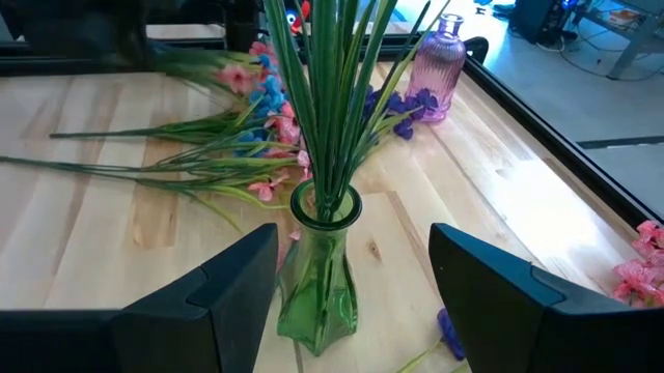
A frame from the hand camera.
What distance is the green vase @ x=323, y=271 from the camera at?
0.195m
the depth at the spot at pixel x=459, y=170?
0.391m
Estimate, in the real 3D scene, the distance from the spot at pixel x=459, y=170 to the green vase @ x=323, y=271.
0.257m
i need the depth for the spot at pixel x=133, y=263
0.274m
